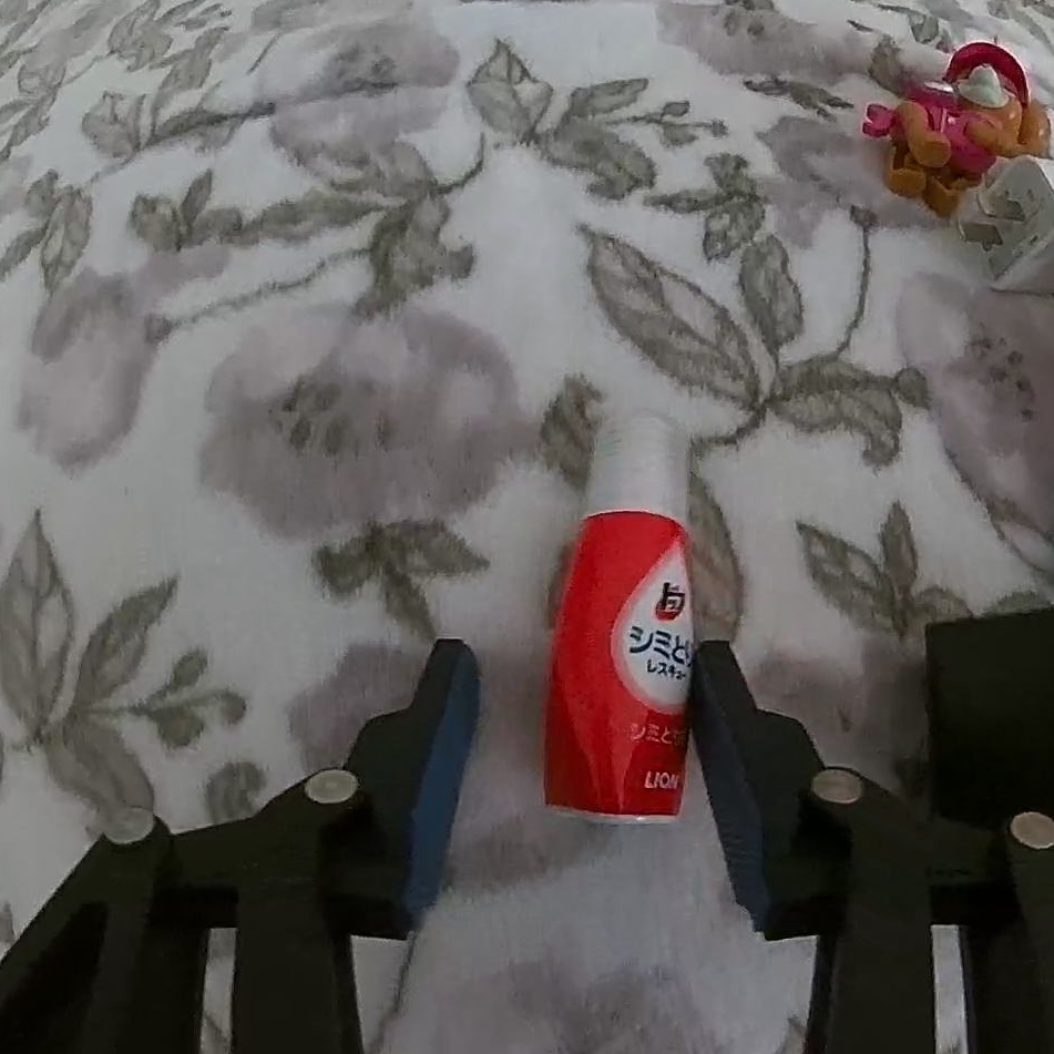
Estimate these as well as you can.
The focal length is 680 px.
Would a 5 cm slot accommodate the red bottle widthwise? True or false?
true
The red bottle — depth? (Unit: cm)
10.6 cm
